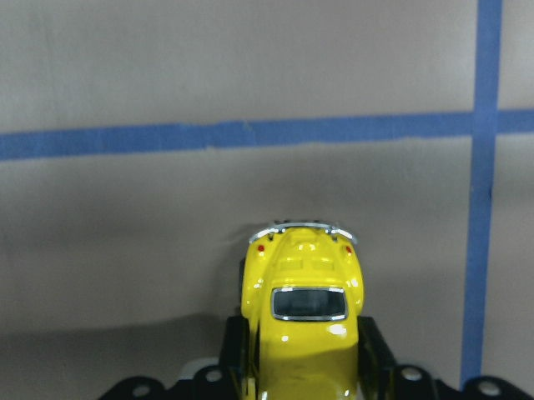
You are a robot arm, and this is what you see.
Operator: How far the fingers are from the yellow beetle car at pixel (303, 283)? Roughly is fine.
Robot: 4 centimetres
